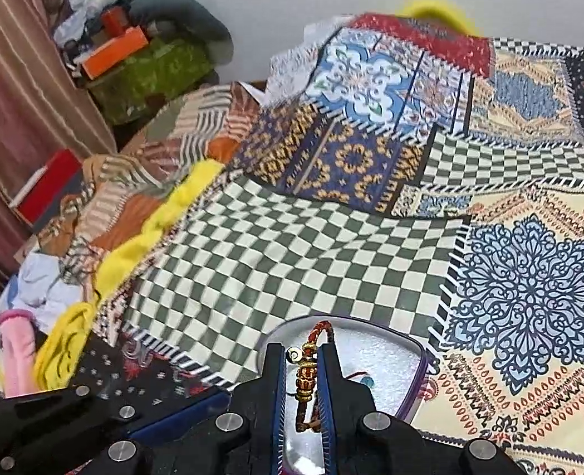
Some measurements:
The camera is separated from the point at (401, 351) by 17cm.
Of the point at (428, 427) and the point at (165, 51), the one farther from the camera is the point at (165, 51).
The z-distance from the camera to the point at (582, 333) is 15cm.
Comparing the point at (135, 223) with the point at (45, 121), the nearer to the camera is the point at (135, 223).
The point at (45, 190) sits 91cm from the camera.
